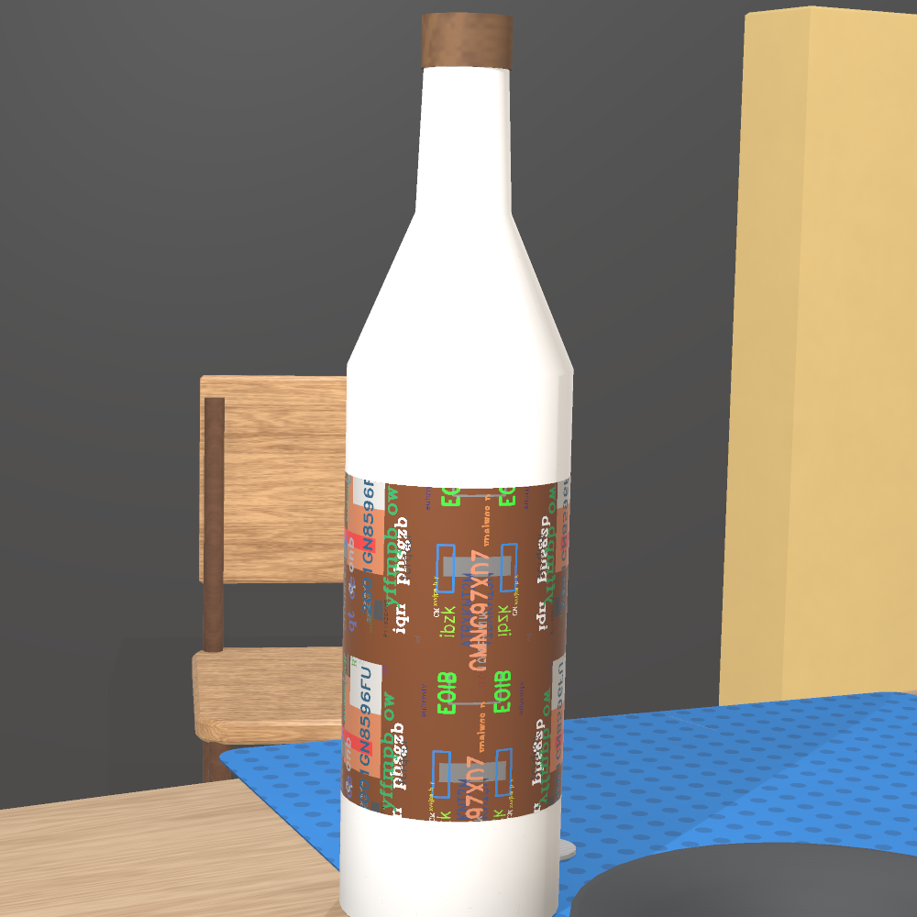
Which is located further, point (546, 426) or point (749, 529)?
point (749, 529)

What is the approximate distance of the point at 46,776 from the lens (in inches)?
120.14

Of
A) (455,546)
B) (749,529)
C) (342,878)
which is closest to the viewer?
(455,546)

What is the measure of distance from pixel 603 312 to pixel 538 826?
7.978 feet

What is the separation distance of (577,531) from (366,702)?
245.3 cm

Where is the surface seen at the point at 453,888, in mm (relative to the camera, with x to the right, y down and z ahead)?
(-2, 141, 669)

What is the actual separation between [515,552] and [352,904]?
0.14 metres

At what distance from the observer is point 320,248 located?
9.869 feet

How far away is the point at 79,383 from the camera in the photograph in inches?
117.48

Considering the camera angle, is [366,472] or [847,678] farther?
[847,678]

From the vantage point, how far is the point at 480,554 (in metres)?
0.66

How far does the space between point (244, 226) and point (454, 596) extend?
2.38 m

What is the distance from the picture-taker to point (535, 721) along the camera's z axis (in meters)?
0.67

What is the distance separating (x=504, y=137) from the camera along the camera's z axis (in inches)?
26.31

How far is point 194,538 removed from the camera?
9.964 feet

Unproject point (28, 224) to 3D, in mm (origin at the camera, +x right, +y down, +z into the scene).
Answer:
(-620, -338, 2945)

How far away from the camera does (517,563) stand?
2.168 feet
